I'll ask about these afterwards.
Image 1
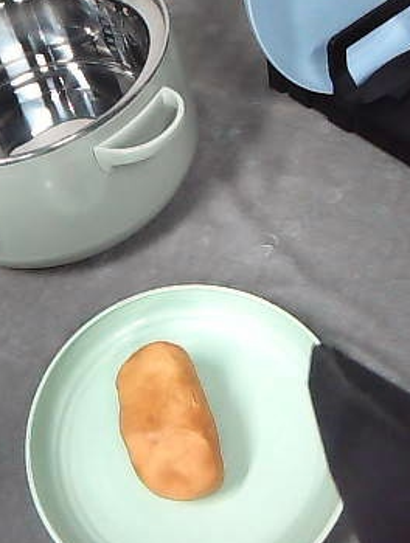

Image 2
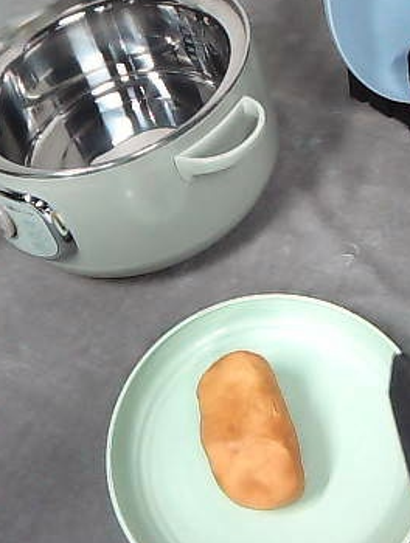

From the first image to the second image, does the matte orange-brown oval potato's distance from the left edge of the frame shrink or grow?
Grow

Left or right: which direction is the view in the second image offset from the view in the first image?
Left

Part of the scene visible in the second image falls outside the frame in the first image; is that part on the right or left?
Left

